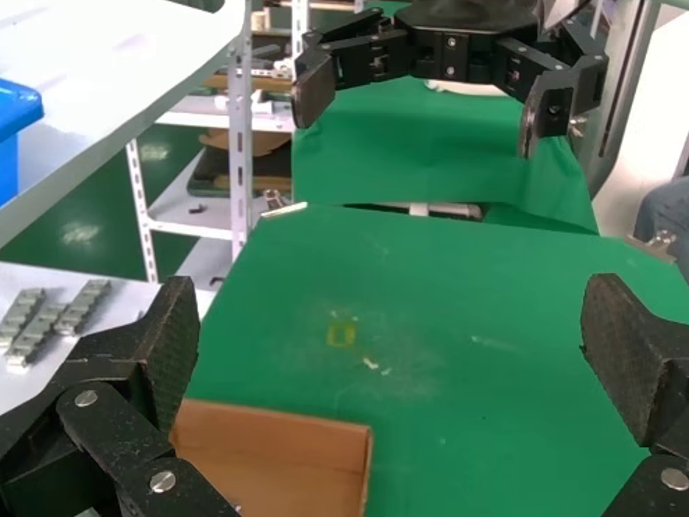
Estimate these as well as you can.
How far off is point (568, 91) from whoever took this picture? 25.3 cm
What's the camera depth reading for point (270, 99)? 164.8 cm
Given point (672, 55) and point (504, 57), return the one closer to the camera. point (504, 57)
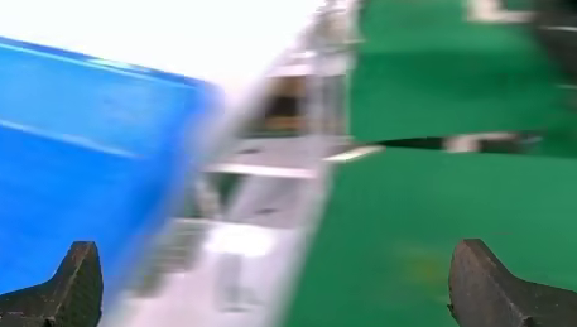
How far off is point (494, 33) from whoever took this picture? 135.2 cm
What's the camera depth reading for point (332, 195)? 84.3 cm
Given point (325, 229) and point (361, 85), return the one closer to the camera. point (325, 229)
